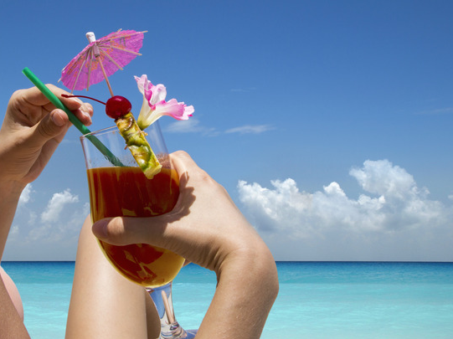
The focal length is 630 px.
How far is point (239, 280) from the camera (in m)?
0.400
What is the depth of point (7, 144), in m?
0.602
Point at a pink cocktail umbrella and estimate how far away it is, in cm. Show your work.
Position in the image: (101, 59)
Edge pixels: (63, 84), (145, 31)
Apparent size = sqrt((145 - 63)^2 + (84 - 31)^2) = 98 px
Real size ≈ 7.5 cm
Distance = focal length * real size / apparent size = 630 * 7.5 / 98 = 48.2 cm
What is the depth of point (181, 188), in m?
0.460
